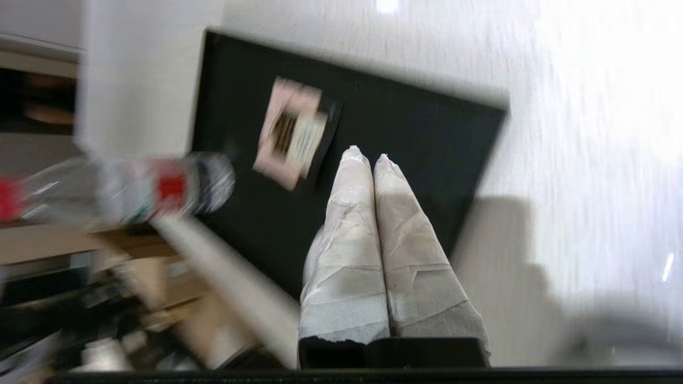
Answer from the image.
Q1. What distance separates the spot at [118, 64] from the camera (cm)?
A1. I'd estimate 65.1 cm.

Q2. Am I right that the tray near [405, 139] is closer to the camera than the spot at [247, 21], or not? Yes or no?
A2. Yes

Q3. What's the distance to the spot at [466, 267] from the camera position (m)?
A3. I'd estimate 0.251 m.

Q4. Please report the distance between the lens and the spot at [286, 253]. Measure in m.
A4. The camera is 0.379 m from the spot at [286, 253].

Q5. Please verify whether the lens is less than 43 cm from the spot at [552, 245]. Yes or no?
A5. Yes

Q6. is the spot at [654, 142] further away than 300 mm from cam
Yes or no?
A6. No

